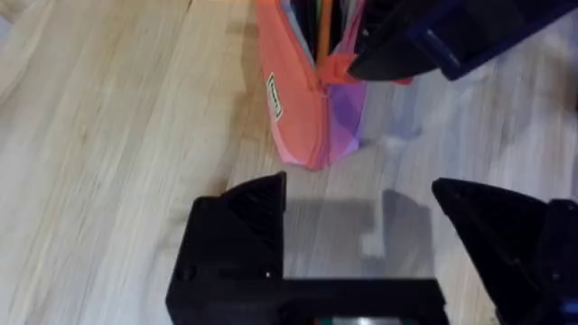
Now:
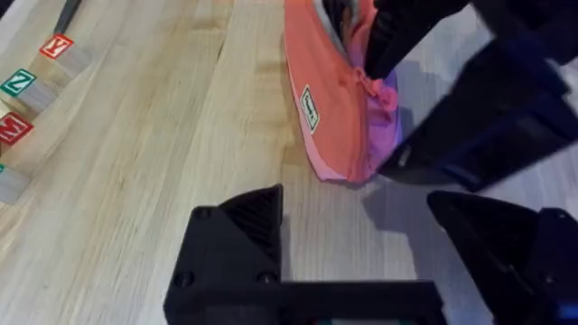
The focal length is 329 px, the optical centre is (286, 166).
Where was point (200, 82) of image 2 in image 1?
[168, 35]
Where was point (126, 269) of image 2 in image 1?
[89, 220]
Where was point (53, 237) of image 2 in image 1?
[18, 182]
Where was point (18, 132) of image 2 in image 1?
out of view
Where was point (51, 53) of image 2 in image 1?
out of view
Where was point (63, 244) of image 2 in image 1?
[28, 189]
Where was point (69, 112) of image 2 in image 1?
[25, 48]
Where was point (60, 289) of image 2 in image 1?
[28, 231]
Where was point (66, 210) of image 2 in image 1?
[29, 157]
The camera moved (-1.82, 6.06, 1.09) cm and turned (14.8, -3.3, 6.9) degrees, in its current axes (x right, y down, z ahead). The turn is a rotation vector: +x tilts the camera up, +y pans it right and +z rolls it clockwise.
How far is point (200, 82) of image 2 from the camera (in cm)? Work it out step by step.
Match in image 1: (168, 35)
Lens distortion: small
Corrected for the turn = (168, 35) rotated by (-14.8, 3.3, -6.9) degrees = (186, 140)
Parallax in y = 140 - 82 = 58 px
Pixels from centre = 140 - 166 = -26 px
Depth = (focal length × move down - pixels from centre × move ahead) / parallax = (329 × 6.06 - (-26) × 1.09) / 58 = (1993.74 - (-28.34)) / 58 = 2022.08 / 58 = 34.9 cm
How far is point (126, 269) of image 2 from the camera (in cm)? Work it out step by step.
Match in image 1: (89, 220)
Lens distortion: small
Corrected for the turn = (89, 220) rotated by (-14.8, 3.3, -6.9) degrees = (111, 334)
Parallax in y = 334 - 269 = 65 px
Pixels from centre = 334 - 166 = 168 px
Depth = (focal length × move down - pixels from centre × move ahead) / parallax = (329 × 6.06 - 168 × 1.09) / 65 = (1993.74 - 183.12) / 65 = 1810.62 / 65 = 27.9 cm
